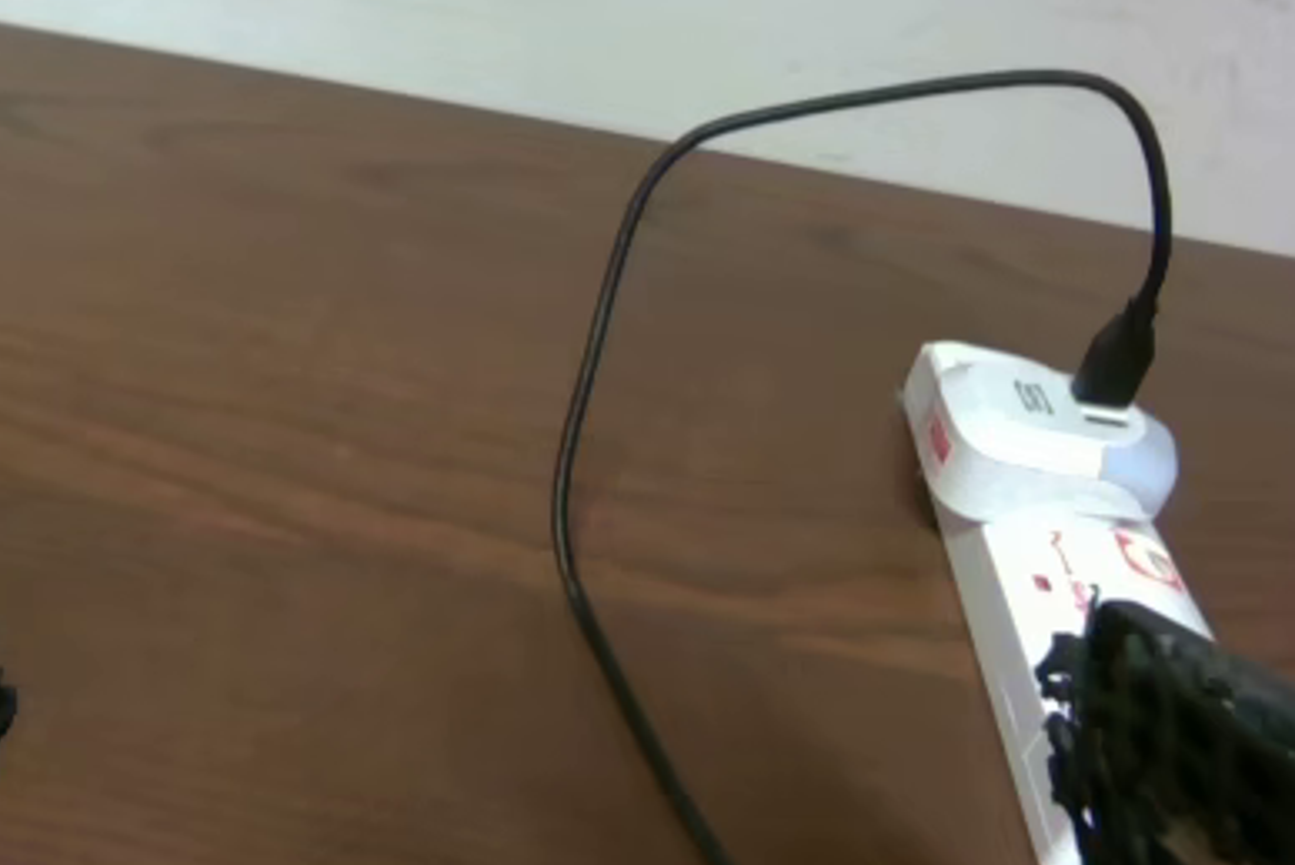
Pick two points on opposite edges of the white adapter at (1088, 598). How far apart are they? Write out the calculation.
Physical size ≈ 6.1 cm
Edges: (973, 632), (1175, 573)
Size in the image = √((1175 - 973)² + (632 - 573)²) = 210 px
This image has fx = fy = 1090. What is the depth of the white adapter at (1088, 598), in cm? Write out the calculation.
Distance from the camera = focal length × physical size / size in the image = 1090 × 6.1 / 210 = 31.7 cm
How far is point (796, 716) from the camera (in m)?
0.283
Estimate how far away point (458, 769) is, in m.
0.260
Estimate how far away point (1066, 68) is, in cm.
56.8
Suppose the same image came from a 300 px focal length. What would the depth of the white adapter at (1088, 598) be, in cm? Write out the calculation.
Distance from the camera = focal length × physical size / size in the image = 300 × 6.1 / 210 = 8.7 cm
